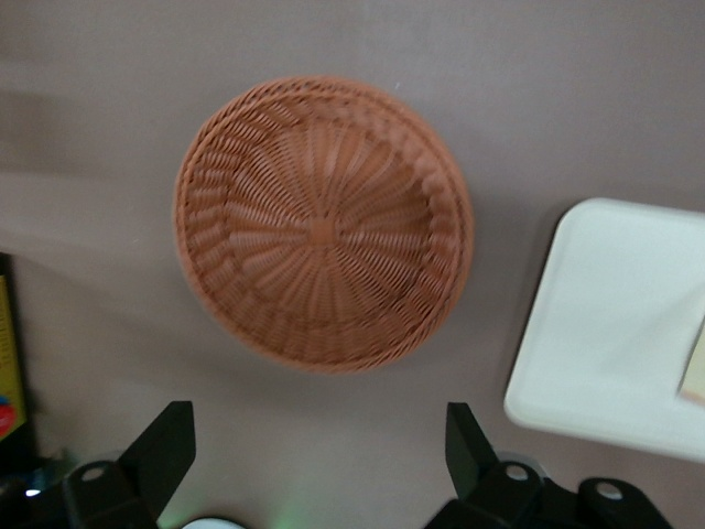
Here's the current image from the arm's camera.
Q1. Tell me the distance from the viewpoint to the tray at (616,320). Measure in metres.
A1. 0.447 metres

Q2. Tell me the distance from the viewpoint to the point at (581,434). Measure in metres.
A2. 0.494 metres

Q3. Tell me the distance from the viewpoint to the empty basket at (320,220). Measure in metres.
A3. 0.445 metres

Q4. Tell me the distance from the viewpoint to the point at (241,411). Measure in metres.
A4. 0.566 metres

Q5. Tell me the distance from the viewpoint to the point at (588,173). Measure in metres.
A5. 0.405 metres

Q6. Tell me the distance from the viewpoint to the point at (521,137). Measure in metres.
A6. 0.403 metres

